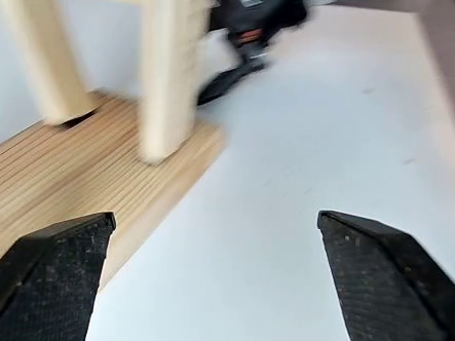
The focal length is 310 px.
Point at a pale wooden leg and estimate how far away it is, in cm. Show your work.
Pixel: (31, 12)
Endpoints: (11, 30), (58, 9)
Apparent span = sqrt((58 - 11)**2 + (30 - 9)**2) = 51 px
True span ~ 3.6 cm
Depth = focal length * true span / apparent span = 310 * 3.6 / 51 = 21.9 cm
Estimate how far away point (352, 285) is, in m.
0.078
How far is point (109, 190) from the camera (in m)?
0.216
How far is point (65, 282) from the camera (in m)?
0.070
